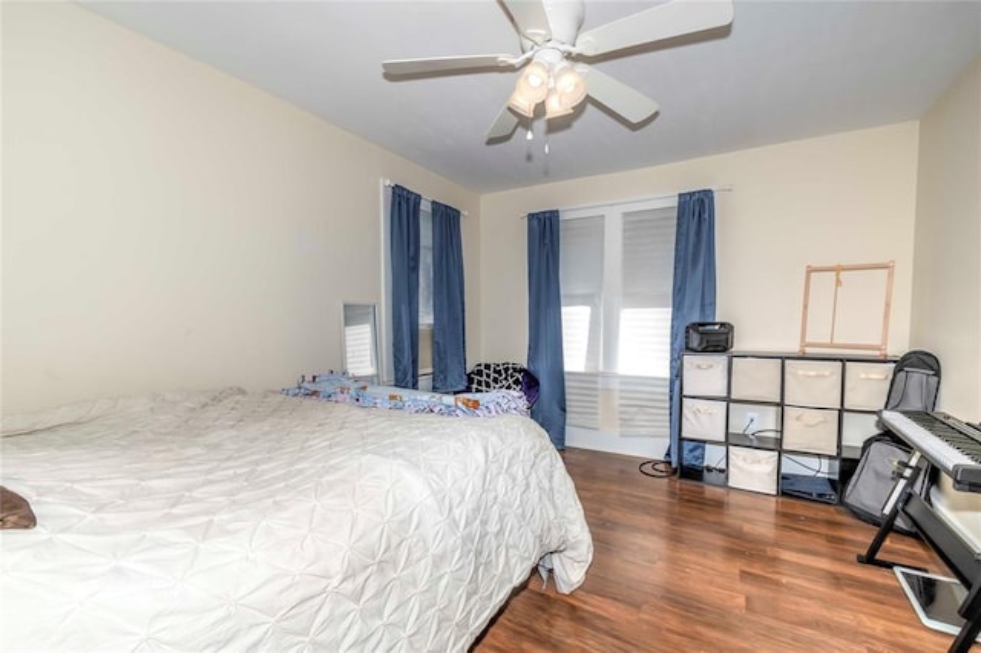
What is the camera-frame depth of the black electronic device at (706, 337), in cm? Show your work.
Edges: (684, 337), (733, 337)
Real size across the view ≈ 37.3 cm
Apparent size = 733 - 684 = 49 px
Focal length ≈ 420 px
Distance = focal length · real size / apparent size = 420 · 37.3 / 49 = 319.7 cm
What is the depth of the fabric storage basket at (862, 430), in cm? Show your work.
Edges: (841, 430), (879, 430)
Real size across the view ≈ 26.7 cm
Apparent size = 879 - 841 = 38 px
Distance = focal length · real size / apparent size = 420 · 26.7 / 38 = 295.1 cm
